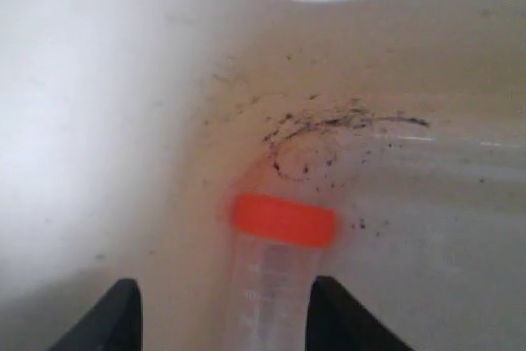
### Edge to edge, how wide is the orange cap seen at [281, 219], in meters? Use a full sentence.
The physical width of the orange cap seen at [281, 219] comes out to 0.014 meters.

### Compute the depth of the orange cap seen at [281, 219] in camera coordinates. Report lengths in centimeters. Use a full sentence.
In this image, the depth of the orange cap seen at [281, 219] is roughly 16.3 centimeters.

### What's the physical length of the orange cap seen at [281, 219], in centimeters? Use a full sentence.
The estimated length of the orange cap seen at [281, 219] is 3.6 centimeters.

